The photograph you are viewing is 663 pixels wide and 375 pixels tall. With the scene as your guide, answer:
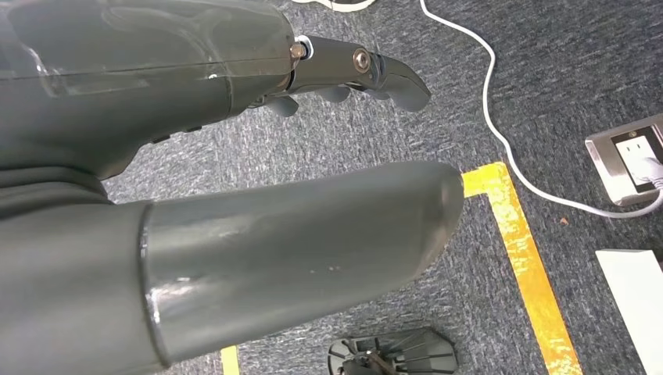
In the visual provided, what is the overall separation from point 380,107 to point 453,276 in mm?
566

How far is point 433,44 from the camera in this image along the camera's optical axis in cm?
106.9

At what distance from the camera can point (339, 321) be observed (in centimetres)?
107.7

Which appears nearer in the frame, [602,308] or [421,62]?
[602,308]

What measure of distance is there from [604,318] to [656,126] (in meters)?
0.473

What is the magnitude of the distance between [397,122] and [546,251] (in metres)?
0.544

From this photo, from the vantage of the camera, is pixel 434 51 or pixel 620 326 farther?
pixel 434 51

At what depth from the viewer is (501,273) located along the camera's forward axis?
0.882m

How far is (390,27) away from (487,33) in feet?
1.031

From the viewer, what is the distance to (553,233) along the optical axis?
85.6cm

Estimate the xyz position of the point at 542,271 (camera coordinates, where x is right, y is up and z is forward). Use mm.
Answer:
(527, -203, 838)

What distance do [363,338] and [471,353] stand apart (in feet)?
0.989

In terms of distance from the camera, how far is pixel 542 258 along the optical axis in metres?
0.856

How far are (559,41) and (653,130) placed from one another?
32.5 cm

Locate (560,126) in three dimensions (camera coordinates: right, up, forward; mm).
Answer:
(598, 165, 878)

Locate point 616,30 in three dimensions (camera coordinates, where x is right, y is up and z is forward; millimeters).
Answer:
(736, 414, 866)

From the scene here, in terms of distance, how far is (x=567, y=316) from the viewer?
0.808 meters

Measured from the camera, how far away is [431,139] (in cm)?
100.5

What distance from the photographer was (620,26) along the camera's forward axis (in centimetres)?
86.4

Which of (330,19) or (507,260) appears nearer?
(507,260)

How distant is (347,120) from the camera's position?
115.5cm
